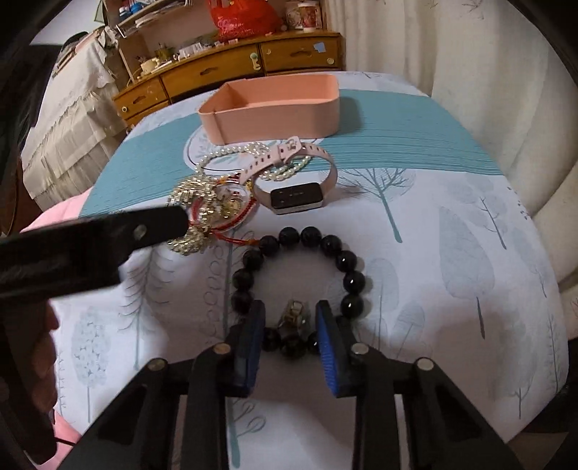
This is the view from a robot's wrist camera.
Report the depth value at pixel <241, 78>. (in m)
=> approximately 0.762 m
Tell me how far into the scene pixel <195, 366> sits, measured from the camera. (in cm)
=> approximately 6.6 cm
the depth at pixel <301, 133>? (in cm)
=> approximately 22.5 cm
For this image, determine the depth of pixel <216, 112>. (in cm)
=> approximately 20.7 cm
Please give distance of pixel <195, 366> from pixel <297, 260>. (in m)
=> approximately 0.104 m
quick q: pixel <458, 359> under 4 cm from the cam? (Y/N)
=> N
